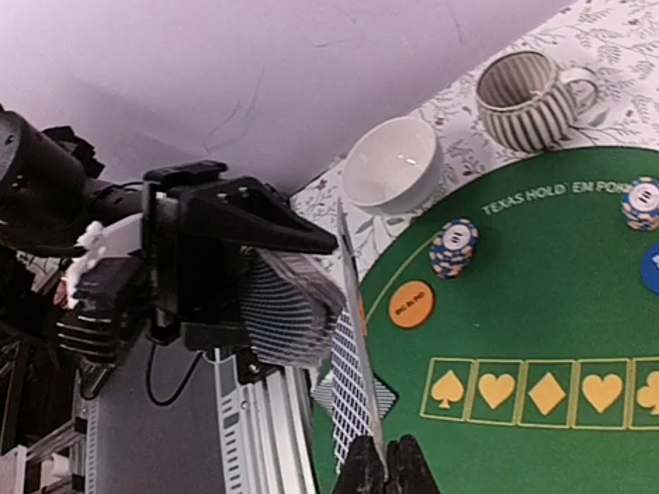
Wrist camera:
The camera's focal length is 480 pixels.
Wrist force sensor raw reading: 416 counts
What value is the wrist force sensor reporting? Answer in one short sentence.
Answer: The wrist force sensor reports 416 counts.
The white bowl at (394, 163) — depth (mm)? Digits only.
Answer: 537
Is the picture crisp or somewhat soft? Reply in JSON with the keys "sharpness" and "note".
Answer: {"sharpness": "somewhat soft", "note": "Fine details look a little blurry, as in a low-resolution image."}
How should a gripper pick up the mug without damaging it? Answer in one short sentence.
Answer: Grip it gently by the handle or around the body and keep it upright in case there is anything inside.
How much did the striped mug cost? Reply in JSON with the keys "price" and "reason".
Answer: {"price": null, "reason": "The photo does not show what the mug cost, so I can't tell."}
